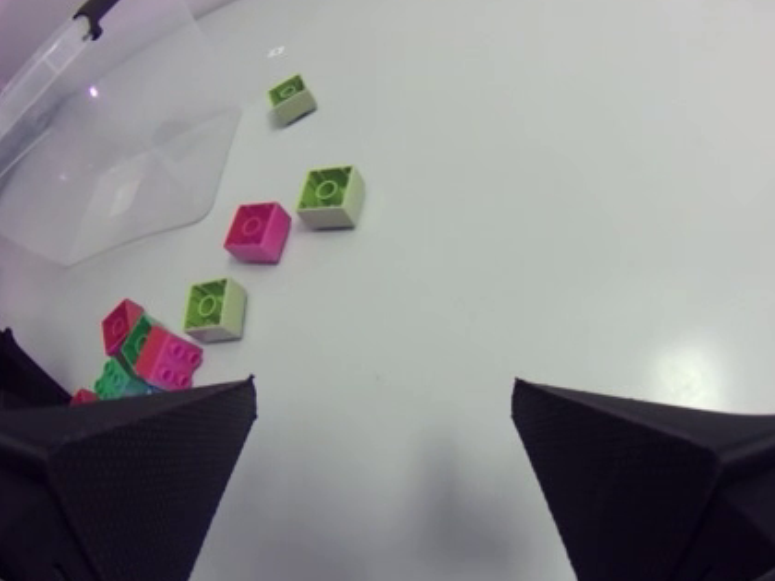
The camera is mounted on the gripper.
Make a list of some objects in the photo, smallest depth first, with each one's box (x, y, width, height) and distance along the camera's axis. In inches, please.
pink toy block: [135, 326, 68, 63], 8.5 in
light green toy block: [185, 279, 62, 64], 9.0 in
light green toy block: [94, 358, 54, 42], 9.2 in
light green toy block: [297, 166, 68, 65], 9.6 in
pink toy block: [225, 203, 65, 61], 9.7 in
pink toy block: [101, 299, 43, 57], 10.2 in
light green toy block: [268, 74, 49, 51], 11.8 in

